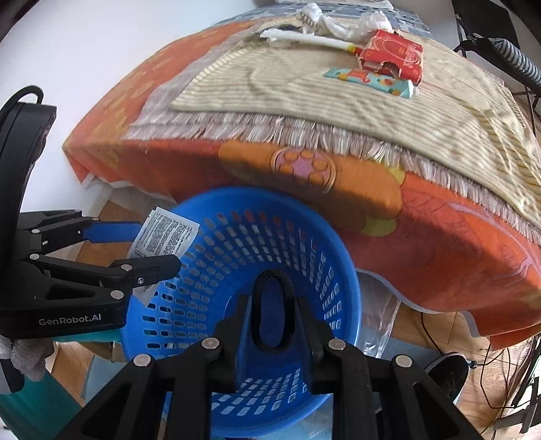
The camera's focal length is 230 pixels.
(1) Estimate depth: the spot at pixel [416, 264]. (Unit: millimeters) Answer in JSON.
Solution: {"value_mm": 189}
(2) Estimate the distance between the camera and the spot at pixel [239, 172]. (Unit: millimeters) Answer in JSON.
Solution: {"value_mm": 206}
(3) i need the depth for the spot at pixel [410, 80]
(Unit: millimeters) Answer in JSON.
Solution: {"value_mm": 180}
